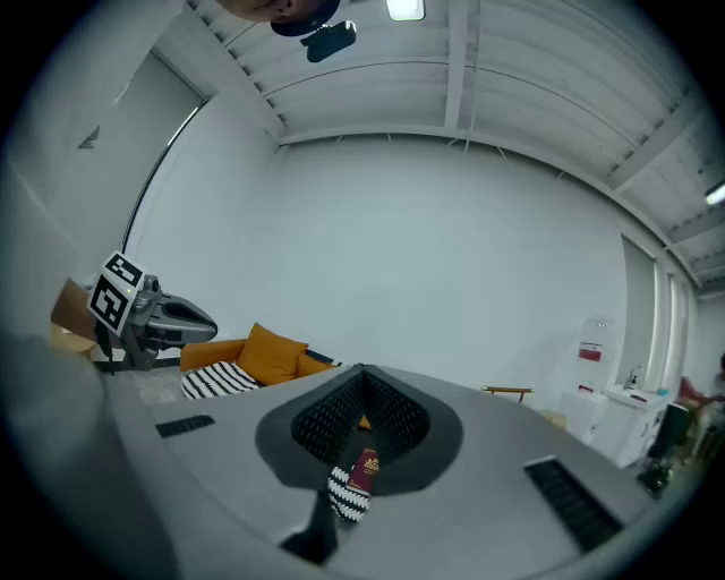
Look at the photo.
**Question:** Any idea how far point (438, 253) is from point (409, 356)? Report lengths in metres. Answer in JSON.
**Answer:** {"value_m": 0.753}

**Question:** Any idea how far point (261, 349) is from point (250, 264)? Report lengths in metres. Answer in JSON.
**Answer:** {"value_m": 0.899}

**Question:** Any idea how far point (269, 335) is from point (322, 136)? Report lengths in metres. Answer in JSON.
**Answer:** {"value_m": 2.110}

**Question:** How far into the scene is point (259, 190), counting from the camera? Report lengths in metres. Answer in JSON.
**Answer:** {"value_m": 1.704}

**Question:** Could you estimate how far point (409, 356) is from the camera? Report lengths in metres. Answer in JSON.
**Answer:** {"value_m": 1.091}

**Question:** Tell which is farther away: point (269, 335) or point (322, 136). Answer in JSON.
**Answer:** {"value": "point (322, 136)"}

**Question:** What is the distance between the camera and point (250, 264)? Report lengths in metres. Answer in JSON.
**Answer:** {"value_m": 1.559}

